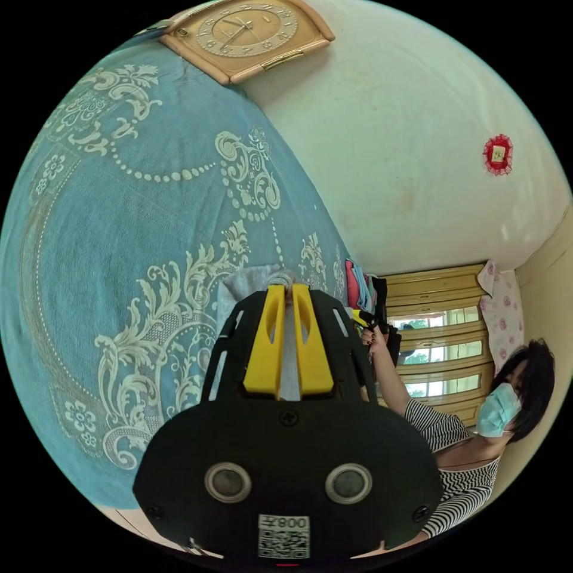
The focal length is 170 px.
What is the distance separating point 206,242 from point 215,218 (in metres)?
0.05

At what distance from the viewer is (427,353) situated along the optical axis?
4.544 ft

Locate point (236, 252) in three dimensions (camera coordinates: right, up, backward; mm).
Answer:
(-99, 71, -303)

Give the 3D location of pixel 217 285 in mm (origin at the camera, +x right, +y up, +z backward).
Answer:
(-117, 8, -258)

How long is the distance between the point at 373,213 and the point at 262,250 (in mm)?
919

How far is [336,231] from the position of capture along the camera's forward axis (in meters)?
1.08

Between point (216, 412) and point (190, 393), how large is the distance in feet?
0.68

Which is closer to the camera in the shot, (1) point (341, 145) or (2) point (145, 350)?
(2) point (145, 350)

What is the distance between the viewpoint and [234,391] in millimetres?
58

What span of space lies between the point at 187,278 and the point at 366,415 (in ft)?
0.81

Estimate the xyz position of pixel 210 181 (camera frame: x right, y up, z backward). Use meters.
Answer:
(-0.143, 0.201, -0.249)

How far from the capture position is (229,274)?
281 millimetres

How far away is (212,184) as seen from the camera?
25.2 centimetres

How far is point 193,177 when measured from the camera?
217 millimetres

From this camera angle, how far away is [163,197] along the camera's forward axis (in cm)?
17.6

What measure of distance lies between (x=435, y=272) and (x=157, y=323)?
2309 mm

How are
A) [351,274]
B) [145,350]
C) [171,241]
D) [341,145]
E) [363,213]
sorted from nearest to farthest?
[145,350]
[171,241]
[341,145]
[363,213]
[351,274]

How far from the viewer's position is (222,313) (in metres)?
0.24

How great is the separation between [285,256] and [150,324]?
36.7 centimetres

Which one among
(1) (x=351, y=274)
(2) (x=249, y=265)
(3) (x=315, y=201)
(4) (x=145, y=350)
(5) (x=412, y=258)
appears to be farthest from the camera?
(5) (x=412, y=258)

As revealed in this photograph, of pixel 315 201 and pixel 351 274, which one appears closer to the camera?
pixel 315 201

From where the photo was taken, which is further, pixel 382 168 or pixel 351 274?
pixel 351 274

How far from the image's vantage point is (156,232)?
0.563 ft
